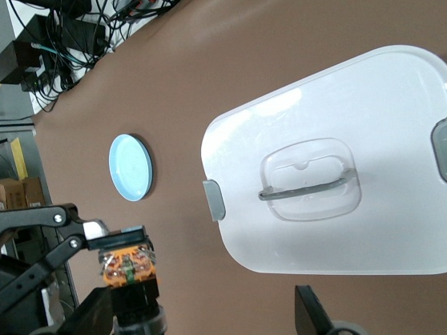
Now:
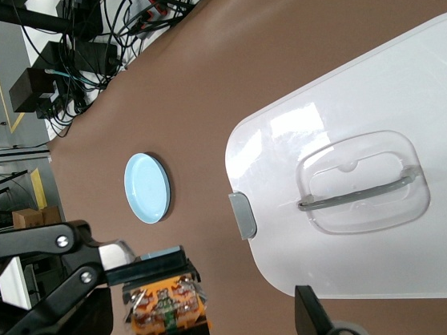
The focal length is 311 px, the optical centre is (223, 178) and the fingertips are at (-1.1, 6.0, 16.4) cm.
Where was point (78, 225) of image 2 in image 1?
[69, 207]
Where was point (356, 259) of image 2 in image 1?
[303, 242]
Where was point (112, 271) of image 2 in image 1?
[92, 240]
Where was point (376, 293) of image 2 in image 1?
[317, 270]
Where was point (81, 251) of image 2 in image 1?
[70, 225]
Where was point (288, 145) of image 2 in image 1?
[255, 142]
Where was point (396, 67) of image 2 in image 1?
[342, 87]
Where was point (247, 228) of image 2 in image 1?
[217, 212]
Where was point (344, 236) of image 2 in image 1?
[295, 222]
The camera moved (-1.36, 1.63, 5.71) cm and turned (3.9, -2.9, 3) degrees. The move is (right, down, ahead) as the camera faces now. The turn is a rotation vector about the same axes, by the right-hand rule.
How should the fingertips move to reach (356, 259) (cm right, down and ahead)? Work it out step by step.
In image 1: (303, 242)
Lens distortion: small
With the camera's turn undone = (303, 242) rotated by (-3.9, 2.9, -3) degrees = (325, 261)
Parallax in x = 325 - 356 = -31 px
Pixels from centre = 325 - 223 = 102 px
Depth = (focal length * move right - pixels from centre * move ahead) / parallax = (311 * (-1.36) - 102 * 5.71) / (-31) = (-422.96 - 582.42) / (-31) = -1005.38 / (-31) = 32.4 cm
Right of the camera = (x - centre x) * depth / focal length = (356 - 223) * 32.4 / 311 = 13.9 cm
Down from the camera = (y - centre y) * depth / focal length = (259 - 178) * 32.4 / 311 = 8.4 cm
From the fingertips = (right, down, depth) - fingertips = (13.9, 8.4, 32.4) - (-1.1, 6.0, 16.4) = (15.0, 2.4, 16.0) cm
Is that point where the fingertips would close? no
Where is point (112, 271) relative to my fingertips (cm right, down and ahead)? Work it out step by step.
In image 1: (92, 240)
Lens distortion: small
With the camera's turn undone = (92, 240) rotated by (-3.9, 2.9, -3) degrees = (112, 267)
Parallax in y = 267 - 271 = -4 px, too small to triangulate
Depth by eye ≈ 15.8 cm
Right of the camera = (x - centre x) * depth / focal length = (112 - 223) * 15.8 / 311 = -5.6 cm
Down from the camera = (y - centre y) * depth / focal length = (271 - 178) * 15.8 / 311 = 4.7 cm
From the fingertips = (right, down, depth) - fingertips = (-5.6, 4.7, 15.8) - (-1.1, 6.0, 16.4) = (-4.5, -1.3, -0.6) cm
Is that point where the fingertips would close? maybe
